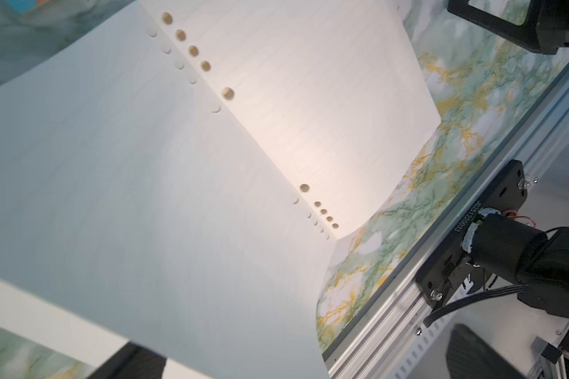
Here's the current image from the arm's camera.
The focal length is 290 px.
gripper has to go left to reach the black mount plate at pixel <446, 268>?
No
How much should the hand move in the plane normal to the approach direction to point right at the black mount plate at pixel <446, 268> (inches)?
It's 6.8 in to the right and 6.2 in down.
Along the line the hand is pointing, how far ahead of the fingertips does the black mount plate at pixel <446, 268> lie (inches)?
Around 7.8 in forward.
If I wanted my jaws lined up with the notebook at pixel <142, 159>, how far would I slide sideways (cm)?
Approximately 9.1 cm to the left.
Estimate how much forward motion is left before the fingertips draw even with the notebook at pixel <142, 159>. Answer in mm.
94 mm or so.
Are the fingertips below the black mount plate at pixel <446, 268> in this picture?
Yes.
